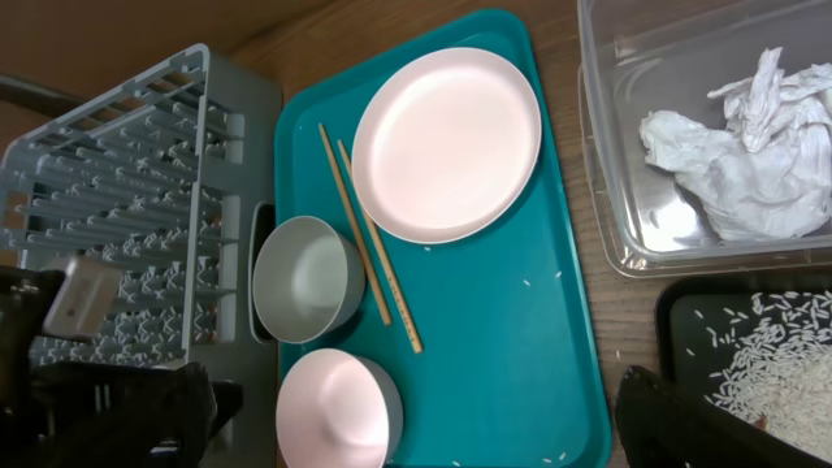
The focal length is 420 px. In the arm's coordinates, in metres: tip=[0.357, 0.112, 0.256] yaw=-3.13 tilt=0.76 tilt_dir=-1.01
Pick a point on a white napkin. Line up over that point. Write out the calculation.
White napkin: pixel (755, 167)
Spot straight below the gripper: (566, 338)
Gap right in the picture ~ 0.122 m
Gap up in the picture ~ 0.107 m
Picture right, in the arm's axes = (cos(yaw), sin(yaw)) = (cos(-3.13), sin(-3.13)) = (-1.000, -0.012)
Picture up, in the arm's axes = (-sin(yaw), cos(yaw)) = (0.012, -1.000)
Move = gap right * picture right + gap up * picture up = 0.122 * (-1.000, -0.012) + 0.107 * (0.012, -1.000) = (-0.121, -0.108) m
Goal = tip + move = (0.357, 0.112) + (-0.121, -0.108) = (0.236, 0.004) m
Distance to move = sqrt((-0.121)**2 + (-0.108)**2) = 0.162 m
Lined up before the move (within 0.02 m)? 0.162 >= 0.02, so no
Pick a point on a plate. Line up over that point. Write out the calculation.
Plate: pixel (446, 147)
Spot straight below the gripper: (566, 338)
Gap right in the picture ~ -0.097 m
Gap up in the picture ~ 0.173 m
Picture right, in the arm's axes = (cos(yaw), sin(yaw)) = (cos(-3.13), sin(-3.13)) = (-1.000, -0.012)
Picture up, in the arm's axes = (-sin(yaw), cos(yaw)) = (0.012, -1.000)
Move = gap right * picture right + gap up * picture up = -0.097 * (-1.000, -0.012) + 0.173 * (0.012, -1.000) = (0.099, -0.172) m
Goal = tip + move = (0.357, 0.112) + (0.099, -0.172) = (0.456, -0.060) m
Distance to move = sqrt(0.099**2 + (-0.172)**2) = 0.198 m
Lined up before the move (within 0.02 m)? 0.198 >= 0.02, so no
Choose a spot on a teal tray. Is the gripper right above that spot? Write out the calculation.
Teal tray: pixel (501, 389)
Spot straight below the gripper: (566, 338)
Gap right in the picture ~ -0.053 m
Gap up in the picture ~ -0.040 m
Picture right, in the arm's axes = (cos(yaw), sin(yaw)) = (cos(-3.13), sin(-3.13)) = (-1.000, -0.012)
Picture up, in the arm's axes = (-sin(yaw), cos(yaw)) = (0.012, -1.000)
Move = gap right * picture right + gap up * picture up = -0.053 * (-1.000, -0.012) + (-0.040) * (0.012, -1.000) = (0.053, 0.041) m
Goal = tip + move = (0.357, 0.112) + (0.053, 0.041) = (0.410, 0.153) m
Distance to move = sqrt(0.053**2 + 0.041**2) = 0.067 m
Lined up (within 0.02 m)? 0.067 >= 0.02, so no
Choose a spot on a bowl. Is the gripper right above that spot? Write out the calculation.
Bowl: pixel (307, 287)
Spot straight below the gripper: (566, 338)
Gap right in the picture ~ -0.260 m
Gap up in the picture ~ 0.047 m
Picture right, in the arm's axes = (cos(yaw), sin(yaw)) = (cos(-3.13), sin(-3.13)) = (-1.000, -0.012)
Picture up, in the arm's axes = (-sin(yaw), cos(yaw)) = (0.012, -1.000)
Move = gap right * picture right + gap up * picture up = -0.260 * (-1.000, -0.012) + 0.047 * (0.012, -1.000) = (0.261, -0.044) m
Goal = tip + move = (0.357, 0.112) + (0.261, -0.044) = (0.618, 0.068) m
Distance to move = sqrt(0.261**2 + (-0.044)**2) = 0.265 m
Lined up (within 0.02 m)? 0.265 >= 0.02, so no
